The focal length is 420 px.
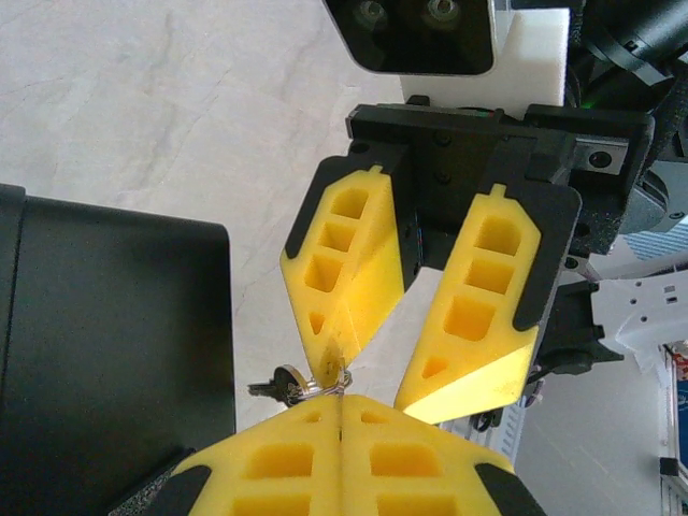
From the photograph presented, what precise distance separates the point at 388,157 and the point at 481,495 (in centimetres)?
10.3

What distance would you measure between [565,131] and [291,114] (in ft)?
1.19

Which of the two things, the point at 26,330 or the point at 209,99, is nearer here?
the point at 26,330

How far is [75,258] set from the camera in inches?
5.36

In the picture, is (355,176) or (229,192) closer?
(355,176)

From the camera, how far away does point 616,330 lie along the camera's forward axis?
1.296ft

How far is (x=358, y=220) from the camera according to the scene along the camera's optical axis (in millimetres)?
127

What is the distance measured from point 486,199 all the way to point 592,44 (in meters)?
0.09

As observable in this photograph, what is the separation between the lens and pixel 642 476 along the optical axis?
678 mm

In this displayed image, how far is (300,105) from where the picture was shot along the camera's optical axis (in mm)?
460

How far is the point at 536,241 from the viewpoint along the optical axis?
4.16 inches

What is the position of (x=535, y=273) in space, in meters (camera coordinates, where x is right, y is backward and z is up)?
(0.048, -0.103, -0.003)

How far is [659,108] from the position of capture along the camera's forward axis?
170mm

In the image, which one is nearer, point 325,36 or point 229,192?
point 229,192

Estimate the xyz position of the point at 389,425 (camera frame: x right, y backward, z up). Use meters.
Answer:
(0.009, -0.075, -0.030)

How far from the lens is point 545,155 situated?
11.5 cm
